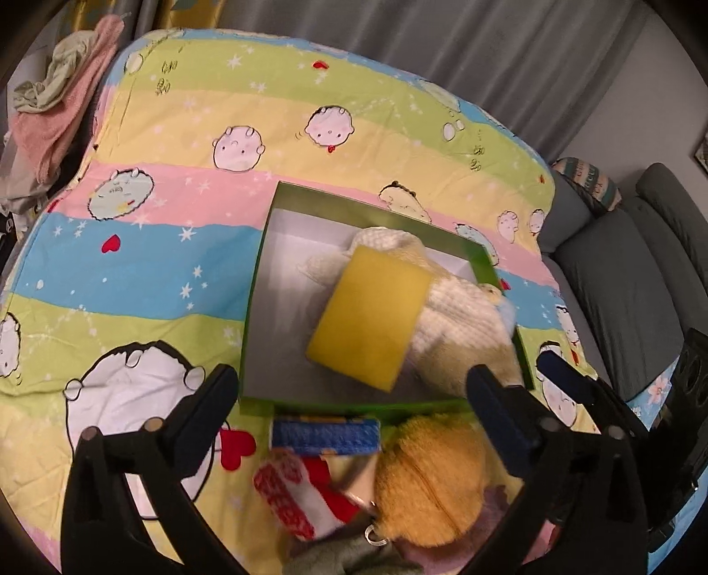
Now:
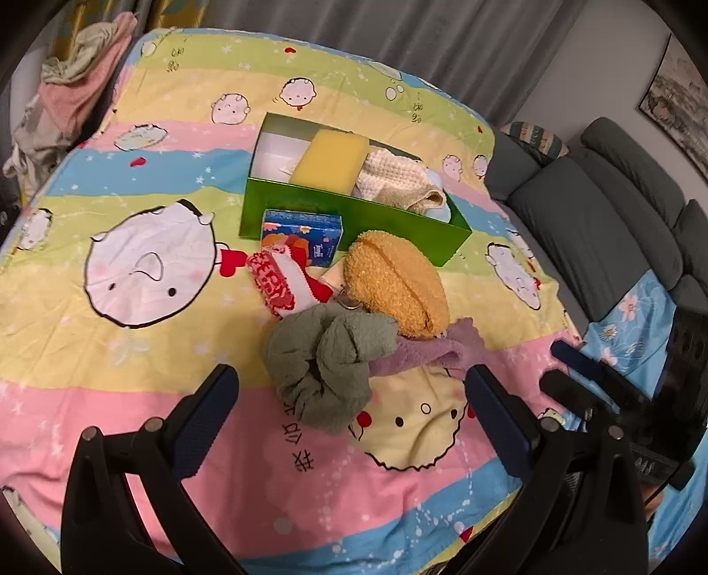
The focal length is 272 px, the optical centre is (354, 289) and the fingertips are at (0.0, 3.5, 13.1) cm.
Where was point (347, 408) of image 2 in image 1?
out of view
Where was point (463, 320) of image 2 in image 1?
[495, 489]
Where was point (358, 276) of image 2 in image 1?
[392, 513]
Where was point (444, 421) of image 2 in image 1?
out of view
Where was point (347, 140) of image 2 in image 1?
[402, 276]
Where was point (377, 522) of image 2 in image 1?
out of view
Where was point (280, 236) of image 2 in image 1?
[295, 457]
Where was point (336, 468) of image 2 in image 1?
out of view
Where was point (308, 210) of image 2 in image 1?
[333, 415]
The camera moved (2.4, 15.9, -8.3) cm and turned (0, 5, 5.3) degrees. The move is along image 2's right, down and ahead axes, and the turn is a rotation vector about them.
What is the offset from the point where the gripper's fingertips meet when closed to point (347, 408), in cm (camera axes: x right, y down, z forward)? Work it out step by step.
Same point in image 1: out of view, so can't triangulate
Estimated depth: about 16.6 cm
Right of the camera: about -0.5 cm
Down from the camera: about 7.8 cm
From the fingertips = (right, down, depth) - fingertips = (-0.5, 7.8, 16.6) - (0.0, 3.5, 13.1) = (-0.5, 4.3, 3.5) cm
Is that point where the fingertips would close? no
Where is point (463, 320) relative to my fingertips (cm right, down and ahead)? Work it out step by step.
Same point in image 1: (495, 489)
Lens distortion: too large to triangulate
Estimated depth: about 29.5 cm
Right of the camera: about 12.5 cm
Down from the camera: about 3.5 cm
From the fingertips = (right, down, depth) - fingertips = (12.5, 3.5, 29.5) - (0.0, 3.5, 13.1) = (12.5, 0.0, 16.4) cm
Is that point where the fingertips would close? no
